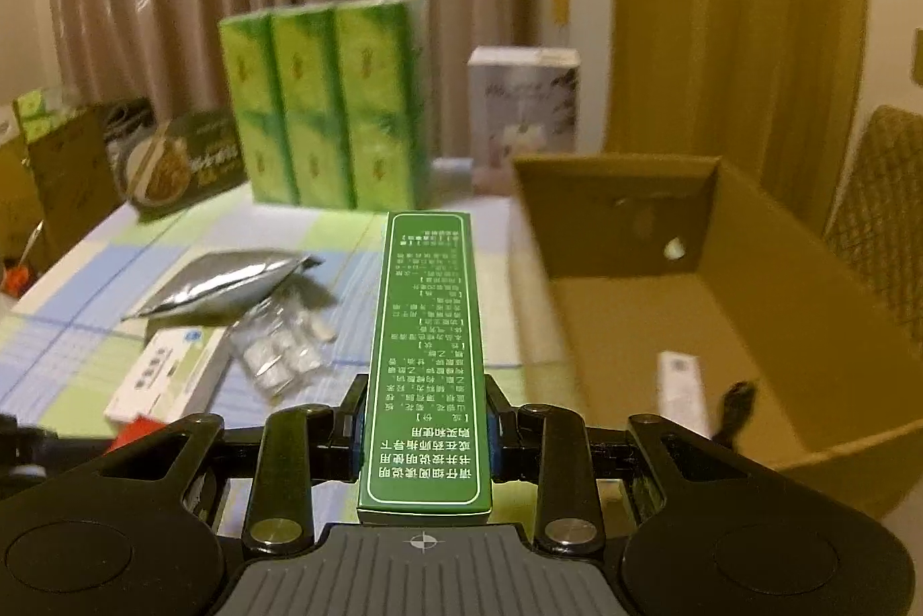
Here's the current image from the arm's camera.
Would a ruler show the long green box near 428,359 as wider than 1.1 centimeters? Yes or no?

Yes.

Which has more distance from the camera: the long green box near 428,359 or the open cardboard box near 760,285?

open cardboard box

